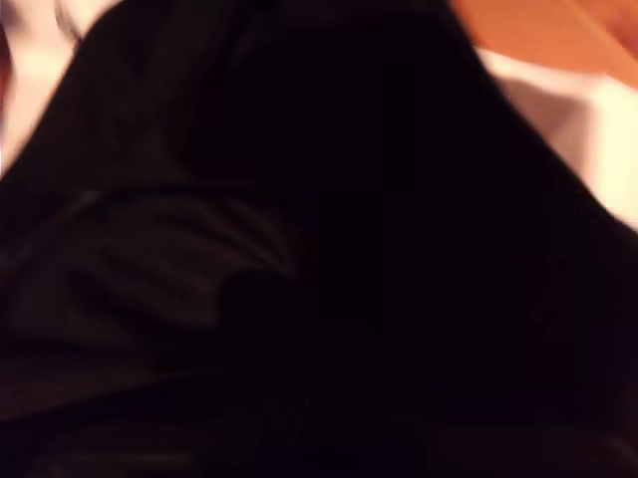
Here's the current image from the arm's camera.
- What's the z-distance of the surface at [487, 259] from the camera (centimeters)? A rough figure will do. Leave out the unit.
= 12
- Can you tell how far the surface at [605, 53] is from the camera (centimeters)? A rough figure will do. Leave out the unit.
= 12
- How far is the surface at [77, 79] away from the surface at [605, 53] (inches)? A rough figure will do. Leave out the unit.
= 6
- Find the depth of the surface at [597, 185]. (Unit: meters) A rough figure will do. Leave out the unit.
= 0.12
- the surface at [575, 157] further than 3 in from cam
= yes
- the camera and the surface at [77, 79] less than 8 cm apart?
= no
